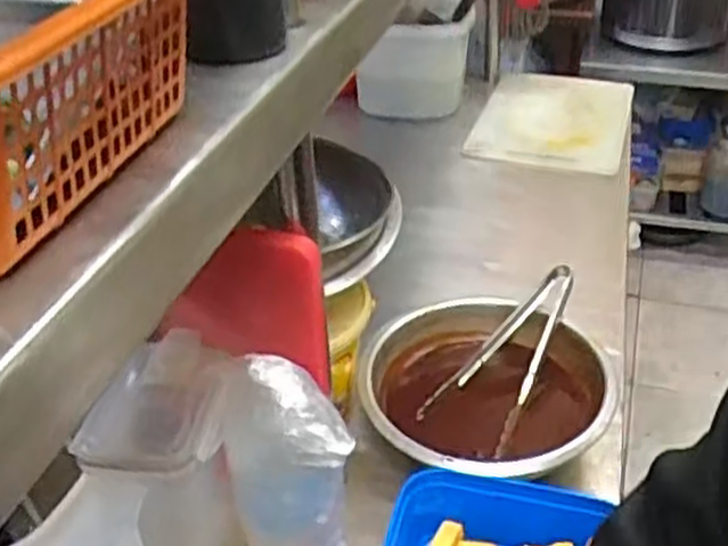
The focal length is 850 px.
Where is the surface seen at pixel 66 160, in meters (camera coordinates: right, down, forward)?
(-0.118, -0.045, 0.346)

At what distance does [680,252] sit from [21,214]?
227.8 cm

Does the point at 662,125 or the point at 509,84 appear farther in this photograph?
the point at 662,125

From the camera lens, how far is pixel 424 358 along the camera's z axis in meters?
0.931

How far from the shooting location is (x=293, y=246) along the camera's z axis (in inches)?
25.65

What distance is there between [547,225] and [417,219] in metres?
0.191

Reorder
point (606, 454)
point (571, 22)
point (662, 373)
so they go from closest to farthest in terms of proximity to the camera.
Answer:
1. point (606, 454)
2. point (662, 373)
3. point (571, 22)

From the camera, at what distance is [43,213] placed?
33.9 cm

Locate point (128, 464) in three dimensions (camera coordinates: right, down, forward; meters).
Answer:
(-0.160, 0.130, 0.588)

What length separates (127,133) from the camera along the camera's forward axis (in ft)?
1.274

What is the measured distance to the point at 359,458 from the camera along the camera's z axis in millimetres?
860

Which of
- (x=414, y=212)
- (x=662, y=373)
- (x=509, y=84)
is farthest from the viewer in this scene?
(x=662, y=373)

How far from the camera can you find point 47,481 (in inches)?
23.13

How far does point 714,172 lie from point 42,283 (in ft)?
7.246

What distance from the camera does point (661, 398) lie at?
79.53 inches

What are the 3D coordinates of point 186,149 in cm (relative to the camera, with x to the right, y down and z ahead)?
(-8.6, -6.0, 42.2)

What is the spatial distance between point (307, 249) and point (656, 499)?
0.344m

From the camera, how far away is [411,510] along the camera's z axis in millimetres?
734

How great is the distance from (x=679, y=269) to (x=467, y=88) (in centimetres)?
111.3

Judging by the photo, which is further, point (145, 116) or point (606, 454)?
point (606, 454)

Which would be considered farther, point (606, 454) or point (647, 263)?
point (647, 263)

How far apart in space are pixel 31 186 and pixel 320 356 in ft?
1.359

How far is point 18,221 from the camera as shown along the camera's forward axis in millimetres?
325
